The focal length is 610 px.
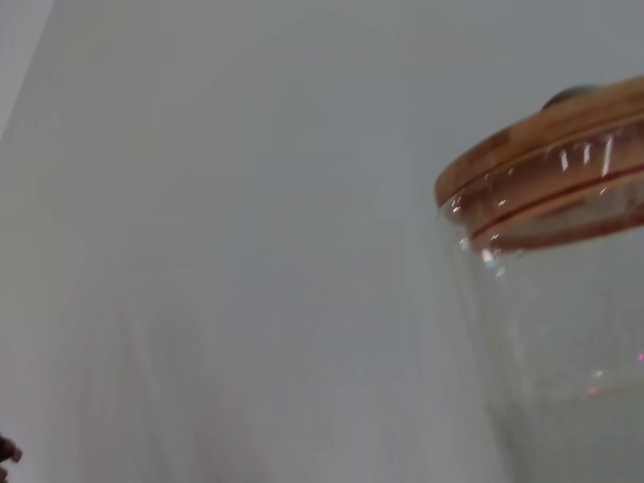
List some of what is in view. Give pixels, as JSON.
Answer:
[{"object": "jar", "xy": [564, 333]}]

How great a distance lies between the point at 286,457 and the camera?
61.4cm

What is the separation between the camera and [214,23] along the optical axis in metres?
0.759

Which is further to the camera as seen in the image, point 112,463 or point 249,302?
point 112,463

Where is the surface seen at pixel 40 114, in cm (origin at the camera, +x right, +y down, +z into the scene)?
(-58.1, -26.0, 124.1)

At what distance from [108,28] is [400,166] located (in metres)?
0.717

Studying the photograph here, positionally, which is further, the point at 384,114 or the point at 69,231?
the point at 69,231

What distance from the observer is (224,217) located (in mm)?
710

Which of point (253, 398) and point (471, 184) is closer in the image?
point (471, 184)

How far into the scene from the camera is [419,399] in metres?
0.491

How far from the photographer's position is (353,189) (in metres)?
0.556

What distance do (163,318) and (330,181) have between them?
344 mm

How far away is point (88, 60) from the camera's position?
3.512 ft

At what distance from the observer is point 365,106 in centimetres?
55.3

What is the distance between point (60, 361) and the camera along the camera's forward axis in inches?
41.78

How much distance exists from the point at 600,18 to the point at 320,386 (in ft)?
1.252

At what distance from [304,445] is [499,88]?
37.4 cm

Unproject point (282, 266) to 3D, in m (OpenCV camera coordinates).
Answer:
(-0.048, 0.024, 0.626)
